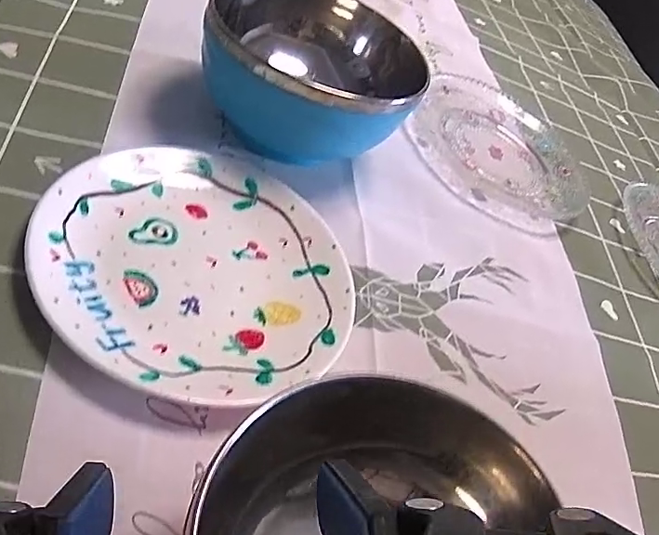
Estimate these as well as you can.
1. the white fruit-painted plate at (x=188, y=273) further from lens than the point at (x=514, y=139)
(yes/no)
No
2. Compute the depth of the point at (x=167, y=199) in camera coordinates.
33.2 cm from the camera.
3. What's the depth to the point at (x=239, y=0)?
I'd estimate 37.6 cm.
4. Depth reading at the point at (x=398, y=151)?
The depth is 44.9 cm.
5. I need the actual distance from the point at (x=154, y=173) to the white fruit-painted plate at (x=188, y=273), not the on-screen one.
Around 6.3 cm.
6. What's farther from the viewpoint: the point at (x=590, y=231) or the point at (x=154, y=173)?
The point at (x=590, y=231), by depth.
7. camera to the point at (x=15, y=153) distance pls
Looks like 32.1 cm.
